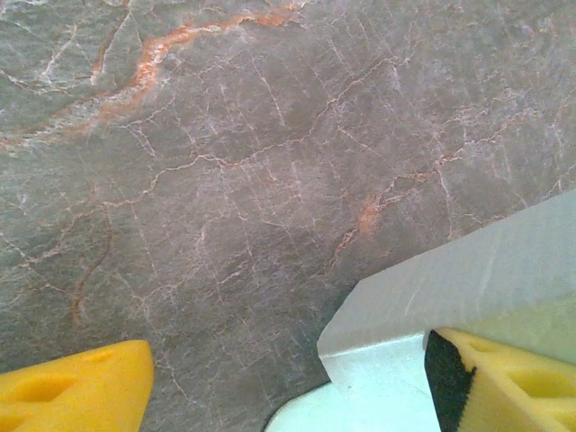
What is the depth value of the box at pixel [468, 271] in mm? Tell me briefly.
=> The box at pixel [468, 271] is at a depth of 99 mm.
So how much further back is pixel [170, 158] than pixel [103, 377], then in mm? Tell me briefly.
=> Taking pixel [103, 377] as the reference, pixel [170, 158] is farther away by 58 mm.
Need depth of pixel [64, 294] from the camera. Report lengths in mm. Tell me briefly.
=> Pixel [64, 294] sits 108 mm from the camera.
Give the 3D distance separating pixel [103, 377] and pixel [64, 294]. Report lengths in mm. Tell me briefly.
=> A straight line from pixel [103, 377] to pixel [64, 294] would be 51 mm long.
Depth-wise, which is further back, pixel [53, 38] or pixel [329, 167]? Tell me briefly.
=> Out of pixel [53, 38] and pixel [329, 167], the one further from the camera is pixel [329, 167].
